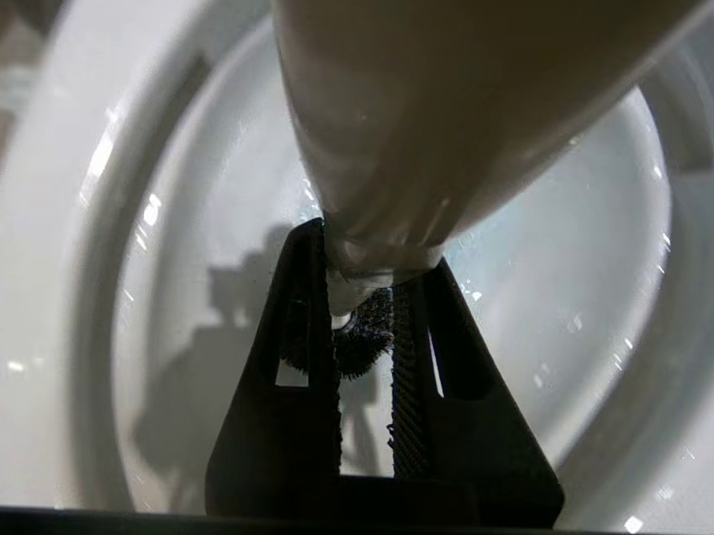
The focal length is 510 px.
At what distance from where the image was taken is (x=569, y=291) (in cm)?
32.9

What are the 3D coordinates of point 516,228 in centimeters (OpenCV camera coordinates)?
(11.1, -2.8, 36.6)

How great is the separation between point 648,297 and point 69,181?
298mm

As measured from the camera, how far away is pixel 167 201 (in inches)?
10.24

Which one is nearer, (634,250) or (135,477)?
(135,477)

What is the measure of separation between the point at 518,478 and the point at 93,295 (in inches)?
7.81

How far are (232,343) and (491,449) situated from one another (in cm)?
26.7

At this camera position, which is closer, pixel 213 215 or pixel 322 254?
pixel 322 254

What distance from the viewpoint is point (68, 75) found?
0.632 ft

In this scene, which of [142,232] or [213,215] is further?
[213,215]

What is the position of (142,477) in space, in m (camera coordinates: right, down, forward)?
(-0.117, 0.115, 0.266)

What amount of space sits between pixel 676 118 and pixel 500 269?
0.438 ft

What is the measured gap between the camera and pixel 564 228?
342 millimetres

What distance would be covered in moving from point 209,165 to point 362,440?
0.193 metres

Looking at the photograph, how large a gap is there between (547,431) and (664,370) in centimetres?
6.8

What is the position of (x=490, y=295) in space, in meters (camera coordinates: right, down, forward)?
(0.091, 0.019, 0.360)

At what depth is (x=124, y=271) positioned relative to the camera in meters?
0.240

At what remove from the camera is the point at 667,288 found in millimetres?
289

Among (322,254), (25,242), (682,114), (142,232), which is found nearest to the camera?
(322,254)

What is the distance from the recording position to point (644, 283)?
299 millimetres

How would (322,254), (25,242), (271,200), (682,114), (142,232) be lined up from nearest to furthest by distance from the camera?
(322,254)
(25,242)
(142,232)
(682,114)
(271,200)

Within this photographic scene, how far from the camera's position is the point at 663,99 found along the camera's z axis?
28.8 centimetres

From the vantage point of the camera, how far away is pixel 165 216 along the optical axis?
0.263 meters
